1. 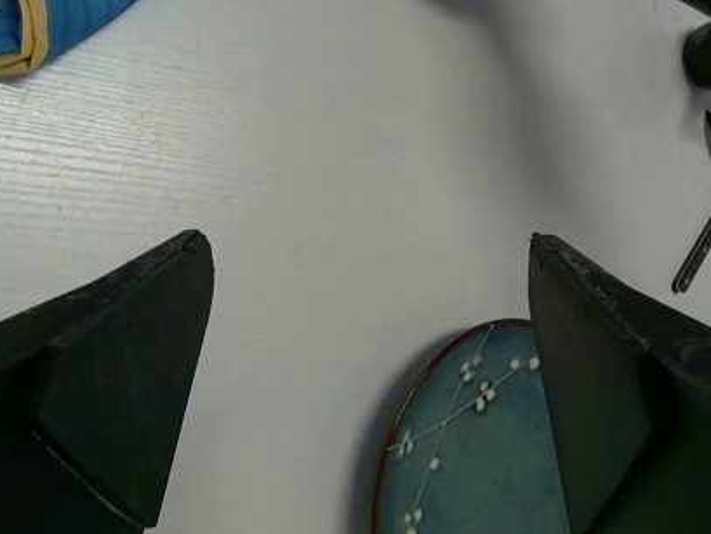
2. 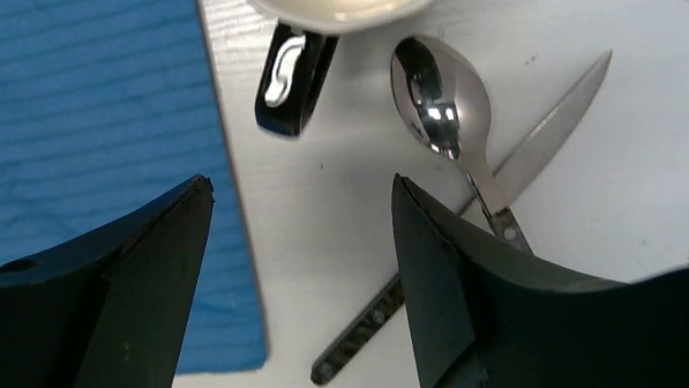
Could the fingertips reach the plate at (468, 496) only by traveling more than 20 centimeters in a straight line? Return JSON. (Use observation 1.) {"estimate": true}
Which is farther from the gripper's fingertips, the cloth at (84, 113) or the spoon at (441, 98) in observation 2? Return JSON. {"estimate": "cloth"}
